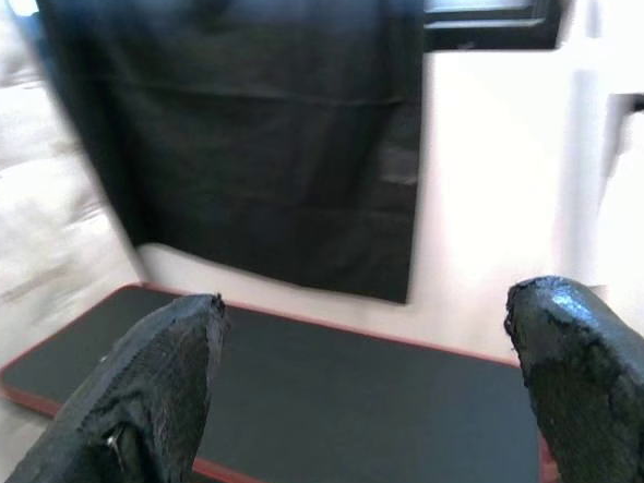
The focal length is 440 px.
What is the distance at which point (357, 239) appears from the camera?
2.666ft

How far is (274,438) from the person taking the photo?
47.7cm

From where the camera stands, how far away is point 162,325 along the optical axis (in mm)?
81

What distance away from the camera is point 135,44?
0.791m

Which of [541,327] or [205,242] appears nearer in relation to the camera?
[541,327]

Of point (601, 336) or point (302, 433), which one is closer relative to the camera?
point (601, 336)

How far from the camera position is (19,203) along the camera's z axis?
0.719 metres

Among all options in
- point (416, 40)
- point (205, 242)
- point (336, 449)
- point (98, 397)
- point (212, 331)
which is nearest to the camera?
point (98, 397)

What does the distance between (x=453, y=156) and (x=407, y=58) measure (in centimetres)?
17.8

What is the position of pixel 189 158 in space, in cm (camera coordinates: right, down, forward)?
(-25.7, -16.0, 85.3)

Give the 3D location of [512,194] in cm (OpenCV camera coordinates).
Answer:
(31.8, -7.9, 74.0)

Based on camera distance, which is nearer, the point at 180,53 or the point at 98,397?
the point at 98,397

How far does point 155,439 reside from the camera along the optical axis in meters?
0.069

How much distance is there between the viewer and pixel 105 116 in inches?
33.58

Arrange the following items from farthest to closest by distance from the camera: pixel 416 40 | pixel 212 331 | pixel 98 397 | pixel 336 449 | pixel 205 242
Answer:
pixel 205 242
pixel 416 40
pixel 336 449
pixel 212 331
pixel 98 397

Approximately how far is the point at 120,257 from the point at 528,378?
3.010ft

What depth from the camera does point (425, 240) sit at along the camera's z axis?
0.819m

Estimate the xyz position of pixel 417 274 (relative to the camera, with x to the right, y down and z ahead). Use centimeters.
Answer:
(18.4, 6.3, 85.4)

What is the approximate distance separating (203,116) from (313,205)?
10.28 inches

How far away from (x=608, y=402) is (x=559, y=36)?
2.301 ft

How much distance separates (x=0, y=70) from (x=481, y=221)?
837 mm

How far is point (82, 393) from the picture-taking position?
0.066 metres
